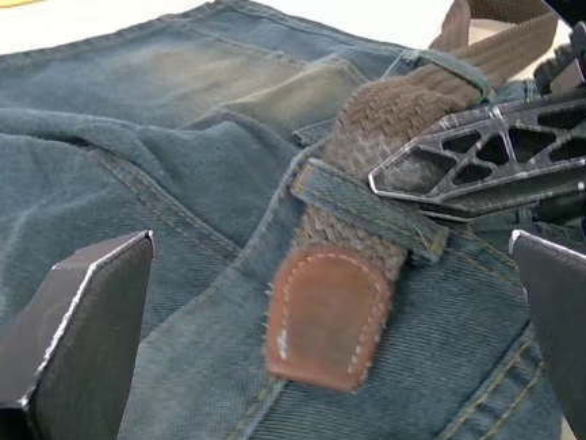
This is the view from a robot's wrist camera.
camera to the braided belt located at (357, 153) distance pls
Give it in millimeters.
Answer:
~167 mm
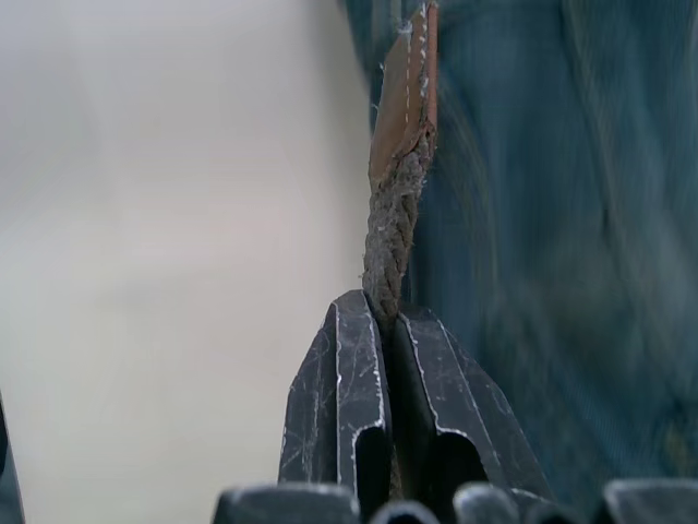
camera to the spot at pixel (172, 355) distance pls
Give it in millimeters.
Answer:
~139 mm
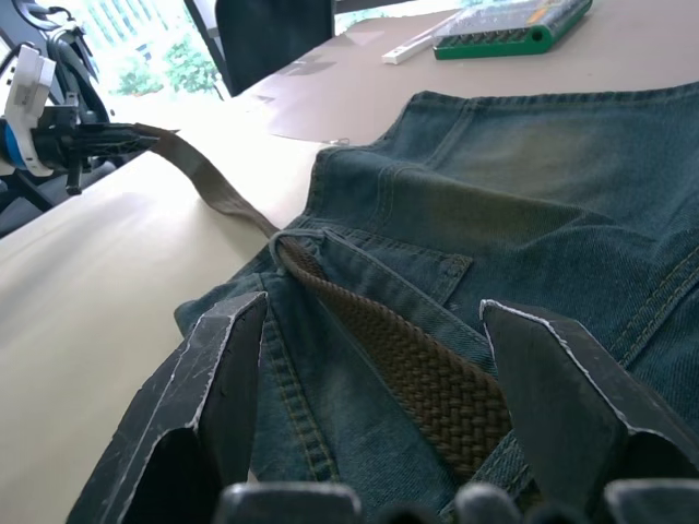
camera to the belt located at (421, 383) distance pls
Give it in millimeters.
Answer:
~179 mm
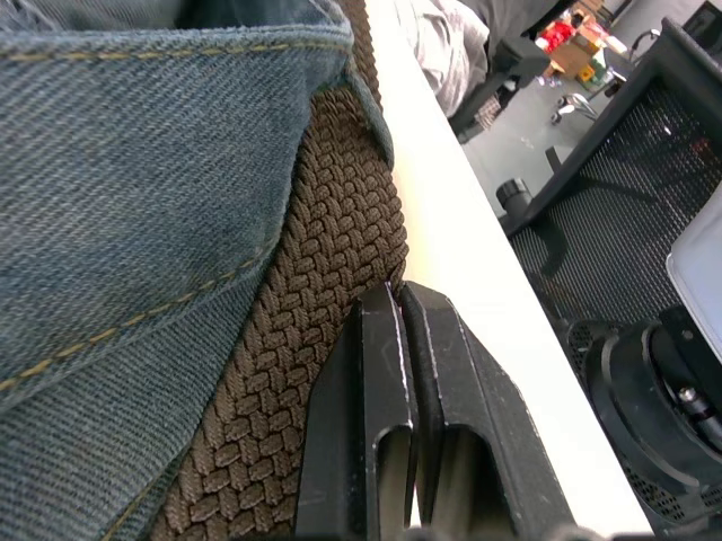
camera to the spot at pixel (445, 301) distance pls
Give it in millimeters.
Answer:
~80 mm
